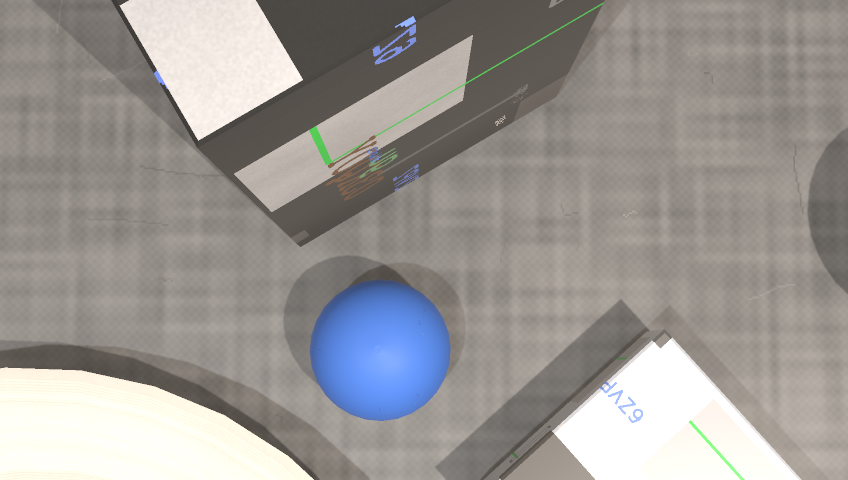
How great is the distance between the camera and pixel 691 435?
33.6 centimetres

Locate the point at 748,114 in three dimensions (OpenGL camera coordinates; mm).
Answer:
(99, 38, -375)

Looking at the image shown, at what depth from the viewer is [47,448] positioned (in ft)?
1.146

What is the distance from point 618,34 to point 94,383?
187 mm

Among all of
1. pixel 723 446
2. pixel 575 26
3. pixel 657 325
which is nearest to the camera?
pixel 575 26

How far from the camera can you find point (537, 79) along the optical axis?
0.325 metres

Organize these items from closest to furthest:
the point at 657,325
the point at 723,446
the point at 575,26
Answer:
1. the point at 575,26
2. the point at 723,446
3. the point at 657,325

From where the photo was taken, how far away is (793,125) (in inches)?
14.74

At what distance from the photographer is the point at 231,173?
0.230 meters

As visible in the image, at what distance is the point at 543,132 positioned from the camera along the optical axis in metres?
0.374

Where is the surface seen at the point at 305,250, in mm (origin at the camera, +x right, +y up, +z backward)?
(-36, -3, -370)

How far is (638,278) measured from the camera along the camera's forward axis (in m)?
0.370

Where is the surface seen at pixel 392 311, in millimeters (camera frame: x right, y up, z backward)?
(-9, -19, -332)

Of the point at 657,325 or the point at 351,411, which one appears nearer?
the point at 351,411

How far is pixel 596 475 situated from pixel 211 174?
5.70 inches

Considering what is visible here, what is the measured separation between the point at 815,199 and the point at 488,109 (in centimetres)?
11.4

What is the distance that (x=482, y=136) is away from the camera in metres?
0.366

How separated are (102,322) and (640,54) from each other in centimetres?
18.3

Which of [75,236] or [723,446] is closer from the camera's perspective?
[723,446]

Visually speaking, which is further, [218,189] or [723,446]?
[218,189]

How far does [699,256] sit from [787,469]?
69mm

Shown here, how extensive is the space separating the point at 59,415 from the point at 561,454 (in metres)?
0.141

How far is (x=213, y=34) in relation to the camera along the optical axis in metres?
0.201
